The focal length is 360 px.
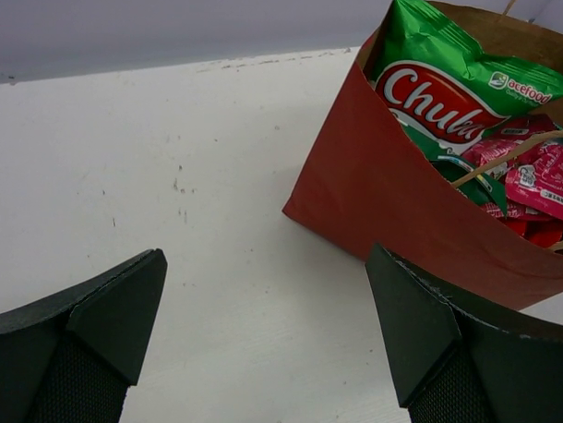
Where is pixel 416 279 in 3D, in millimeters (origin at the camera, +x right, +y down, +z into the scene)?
(38, 19, 102)

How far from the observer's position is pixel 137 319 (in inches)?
4.81

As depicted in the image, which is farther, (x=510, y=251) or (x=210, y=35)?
(x=210, y=35)

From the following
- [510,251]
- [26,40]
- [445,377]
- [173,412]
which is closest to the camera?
[445,377]

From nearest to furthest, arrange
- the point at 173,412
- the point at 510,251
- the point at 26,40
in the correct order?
1. the point at 510,251
2. the point at 173,412
3. the point at 26,40

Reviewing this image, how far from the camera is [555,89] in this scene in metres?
0.319

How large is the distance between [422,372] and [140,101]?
1.881ft

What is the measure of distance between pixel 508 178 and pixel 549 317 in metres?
0.270

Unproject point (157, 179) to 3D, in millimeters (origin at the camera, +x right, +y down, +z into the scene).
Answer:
(-173, -44, 501)

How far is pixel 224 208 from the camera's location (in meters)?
0.493

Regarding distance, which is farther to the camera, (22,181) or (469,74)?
(22,181)

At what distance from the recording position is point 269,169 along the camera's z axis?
0.531 metres

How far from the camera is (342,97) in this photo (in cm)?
28.8

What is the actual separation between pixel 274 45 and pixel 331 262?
42.2 cm

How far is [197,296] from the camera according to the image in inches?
17.15

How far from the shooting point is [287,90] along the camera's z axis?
60.8 centimetres

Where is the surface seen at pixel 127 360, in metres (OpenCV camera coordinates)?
(-0.049, 0.048, 0.114)

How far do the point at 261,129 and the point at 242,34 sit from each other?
207 millimetres

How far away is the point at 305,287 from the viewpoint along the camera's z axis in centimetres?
45.7

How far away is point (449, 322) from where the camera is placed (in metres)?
0.077

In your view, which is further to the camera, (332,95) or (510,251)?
(332,95)

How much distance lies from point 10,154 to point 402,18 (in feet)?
1.701

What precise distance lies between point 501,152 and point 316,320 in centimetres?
27.2
